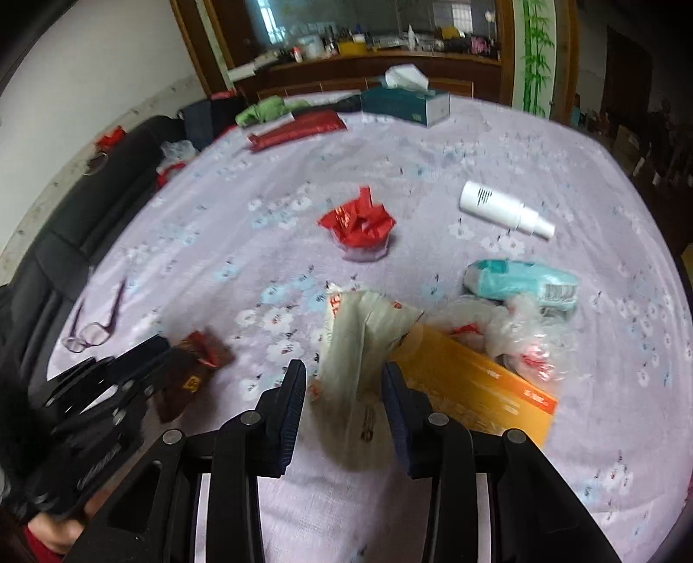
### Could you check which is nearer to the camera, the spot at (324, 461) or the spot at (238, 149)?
The spot at (324, 461).

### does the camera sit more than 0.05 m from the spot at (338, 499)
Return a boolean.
True

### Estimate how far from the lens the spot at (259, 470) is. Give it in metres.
0.06 m.

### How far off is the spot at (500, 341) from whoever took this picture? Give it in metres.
0.12 m.

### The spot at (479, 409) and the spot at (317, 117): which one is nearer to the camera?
The spot at (479, 409).

